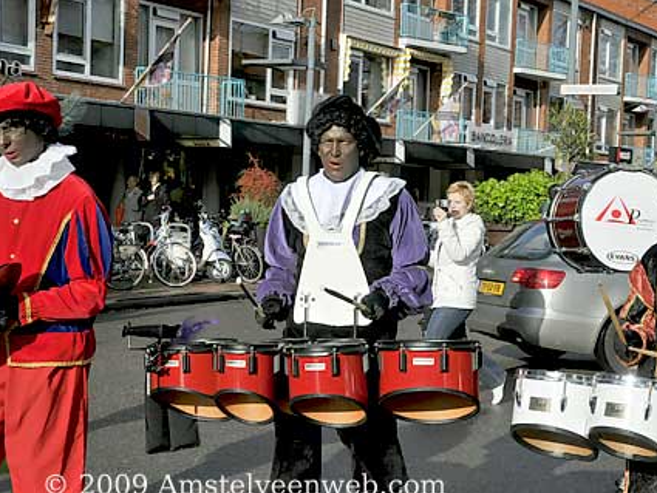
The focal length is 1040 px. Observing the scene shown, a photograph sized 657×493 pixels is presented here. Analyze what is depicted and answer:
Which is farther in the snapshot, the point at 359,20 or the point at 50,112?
the point at 359,20

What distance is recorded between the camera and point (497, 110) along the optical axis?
21.6 metres

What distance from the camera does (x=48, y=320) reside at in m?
3.53

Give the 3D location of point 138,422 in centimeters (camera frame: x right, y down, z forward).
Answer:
(-118, 109, 647)

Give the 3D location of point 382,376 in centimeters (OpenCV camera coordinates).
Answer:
(19, 46, 368)

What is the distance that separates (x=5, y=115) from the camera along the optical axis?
11.9 ft

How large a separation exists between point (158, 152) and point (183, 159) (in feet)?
2.44

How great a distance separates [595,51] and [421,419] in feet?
40.6

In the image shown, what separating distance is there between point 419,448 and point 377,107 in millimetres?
12316

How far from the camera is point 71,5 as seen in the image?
16260mm

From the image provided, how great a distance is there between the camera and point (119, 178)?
15.7 meters

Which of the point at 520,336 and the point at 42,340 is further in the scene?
the point at 520,336

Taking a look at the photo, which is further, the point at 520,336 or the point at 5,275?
the point at 520,336

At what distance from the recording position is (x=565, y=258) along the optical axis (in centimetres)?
587

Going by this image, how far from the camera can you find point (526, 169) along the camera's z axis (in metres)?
20.9

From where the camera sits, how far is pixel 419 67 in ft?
65.5

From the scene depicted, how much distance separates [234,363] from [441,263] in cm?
402

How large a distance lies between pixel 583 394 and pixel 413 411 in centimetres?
78

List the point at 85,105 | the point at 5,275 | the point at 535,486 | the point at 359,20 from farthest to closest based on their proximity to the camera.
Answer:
the point at 359,20
the point at 85,105
the point at 535,486
the point at 5,275

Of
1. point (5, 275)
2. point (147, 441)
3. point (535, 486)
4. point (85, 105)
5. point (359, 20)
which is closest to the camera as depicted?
point (5, 275)

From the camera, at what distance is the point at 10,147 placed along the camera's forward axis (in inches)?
143

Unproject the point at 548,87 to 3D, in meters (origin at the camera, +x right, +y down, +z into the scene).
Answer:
(4.56, -3.31, 21.34)

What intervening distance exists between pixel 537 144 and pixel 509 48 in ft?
10.6
